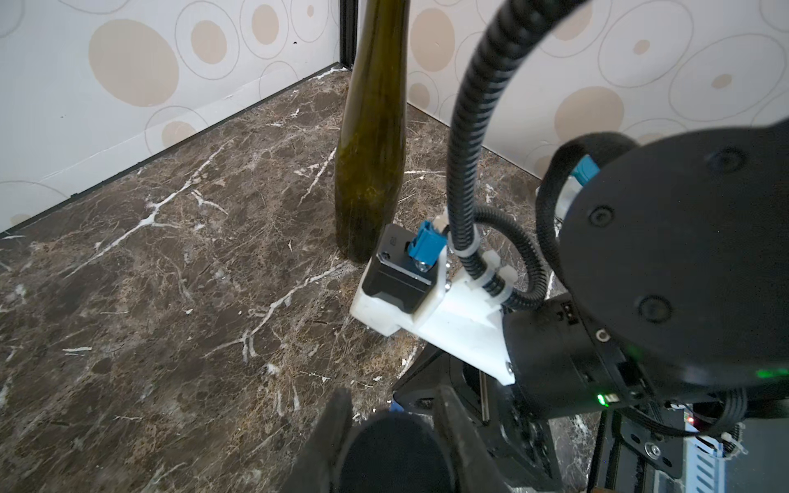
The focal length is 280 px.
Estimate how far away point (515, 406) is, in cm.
14.7
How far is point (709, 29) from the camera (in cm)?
36.2
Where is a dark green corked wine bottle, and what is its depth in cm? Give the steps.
Position in the image: (371, 148)
Endpoints: (341, 127), (404, 132)
Span in pixels = sqrt((404 - 341)^2 + (132 - 127)^2) = 63 px
Actual span ≈ 5.8 cm
Distance from the camera = focal length * actual span / span in pixels = 280 * 5.8 / 63 = 25.8 cm
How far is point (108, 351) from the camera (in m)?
0.29
